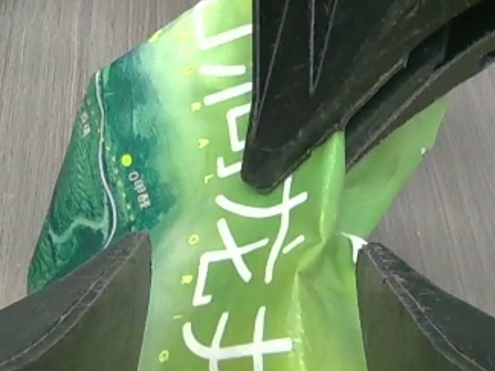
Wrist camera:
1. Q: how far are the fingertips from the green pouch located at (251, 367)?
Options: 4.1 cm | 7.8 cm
4.1 cm
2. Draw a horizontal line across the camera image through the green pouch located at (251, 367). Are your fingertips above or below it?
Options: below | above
above
